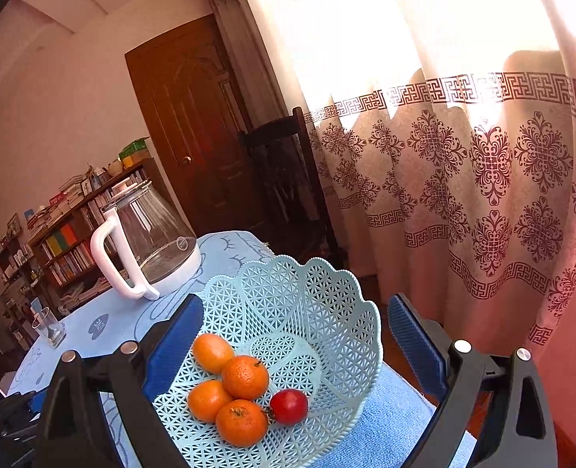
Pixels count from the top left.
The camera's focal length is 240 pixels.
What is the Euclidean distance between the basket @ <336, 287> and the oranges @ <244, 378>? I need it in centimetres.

10.7 centimetres.

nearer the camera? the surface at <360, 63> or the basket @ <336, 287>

The basket @ <336, 287>.

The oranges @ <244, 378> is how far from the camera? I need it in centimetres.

15.9 centimetres.

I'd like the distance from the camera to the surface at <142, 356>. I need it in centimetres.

6.5 centimetres.

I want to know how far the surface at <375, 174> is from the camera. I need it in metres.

0.735 metres.

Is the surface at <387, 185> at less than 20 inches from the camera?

No.

